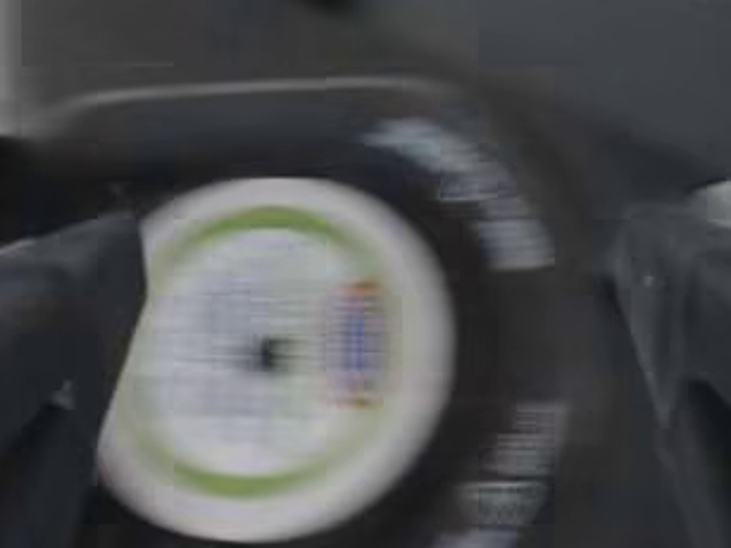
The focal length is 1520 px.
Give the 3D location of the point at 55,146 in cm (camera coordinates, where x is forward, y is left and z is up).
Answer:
(23.9, 4.9, 2.0)

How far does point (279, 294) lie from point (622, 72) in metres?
0.30

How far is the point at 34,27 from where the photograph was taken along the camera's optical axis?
301 mm

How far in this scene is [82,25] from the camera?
0.31 meters

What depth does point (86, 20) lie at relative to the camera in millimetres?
311

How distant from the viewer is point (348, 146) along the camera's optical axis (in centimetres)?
24.5

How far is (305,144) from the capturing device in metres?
0.24

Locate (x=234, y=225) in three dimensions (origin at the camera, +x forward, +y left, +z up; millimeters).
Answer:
(238, 20, 8)

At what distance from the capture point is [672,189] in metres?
0.44

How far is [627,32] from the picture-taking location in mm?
507

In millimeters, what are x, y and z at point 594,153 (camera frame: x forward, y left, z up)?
(423, -64, 34)

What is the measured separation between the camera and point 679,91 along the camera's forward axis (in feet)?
1.60

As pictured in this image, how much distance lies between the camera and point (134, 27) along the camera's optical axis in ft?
1.05

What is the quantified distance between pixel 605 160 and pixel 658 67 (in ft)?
0.27
